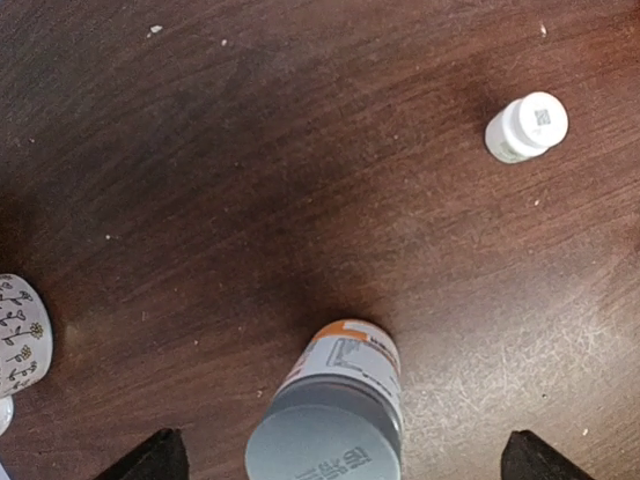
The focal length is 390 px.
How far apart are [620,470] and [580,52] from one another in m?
0.302

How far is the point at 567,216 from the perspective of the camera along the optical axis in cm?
19.8

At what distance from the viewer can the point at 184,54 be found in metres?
0.221

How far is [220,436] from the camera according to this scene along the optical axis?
22.8 centimetres

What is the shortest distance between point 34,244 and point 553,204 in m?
0.356

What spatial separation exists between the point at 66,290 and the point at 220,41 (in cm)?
20.0

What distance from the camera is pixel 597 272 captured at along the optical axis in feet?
0.644

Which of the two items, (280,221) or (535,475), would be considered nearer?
(535,475)

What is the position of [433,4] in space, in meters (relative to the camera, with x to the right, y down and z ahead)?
(0.067, -0.145, 0.202)

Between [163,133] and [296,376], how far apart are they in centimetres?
17.0

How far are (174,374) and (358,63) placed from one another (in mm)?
222

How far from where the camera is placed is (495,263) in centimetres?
20.4

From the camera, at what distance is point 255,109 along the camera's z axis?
0.713 ft

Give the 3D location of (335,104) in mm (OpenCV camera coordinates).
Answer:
(8, -77, 212)

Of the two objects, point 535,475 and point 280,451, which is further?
point 280,451

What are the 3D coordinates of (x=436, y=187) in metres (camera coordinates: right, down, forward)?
(0.064, -0.029, 0.207)

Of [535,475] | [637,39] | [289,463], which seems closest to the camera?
[535,475]

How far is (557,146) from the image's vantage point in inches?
7.77

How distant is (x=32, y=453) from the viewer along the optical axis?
0.836ft

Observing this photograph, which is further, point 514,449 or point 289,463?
point 289,463

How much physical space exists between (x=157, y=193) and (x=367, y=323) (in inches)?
5.80

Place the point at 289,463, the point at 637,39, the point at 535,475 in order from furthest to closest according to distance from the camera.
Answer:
1. the point at 637,39
2. the point at 289,463
3. the point at 535,475

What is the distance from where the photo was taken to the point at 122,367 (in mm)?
235
